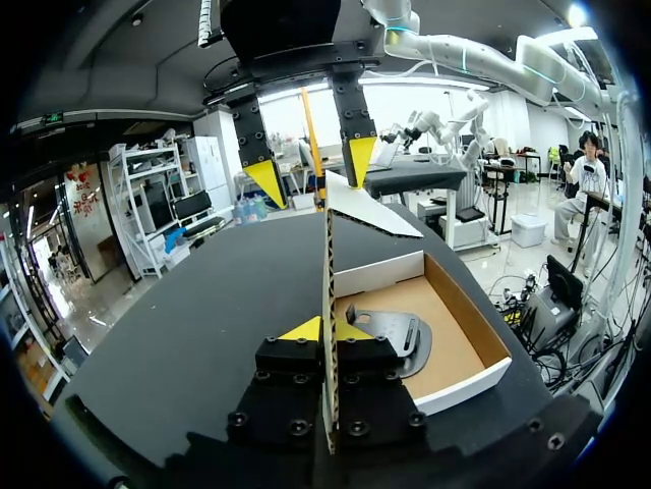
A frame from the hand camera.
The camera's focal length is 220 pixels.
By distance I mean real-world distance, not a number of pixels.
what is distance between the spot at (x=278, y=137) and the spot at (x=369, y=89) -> Best guess: 237 cm.
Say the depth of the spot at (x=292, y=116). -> Roughly 425 cm.
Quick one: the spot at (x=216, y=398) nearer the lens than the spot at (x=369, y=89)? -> Yes
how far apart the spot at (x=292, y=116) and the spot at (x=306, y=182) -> About 162 cm apart.
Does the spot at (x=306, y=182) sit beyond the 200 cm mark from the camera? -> Yes
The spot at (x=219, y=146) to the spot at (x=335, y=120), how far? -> ~264 cm
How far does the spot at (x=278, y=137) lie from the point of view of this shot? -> Close to 446 cm.
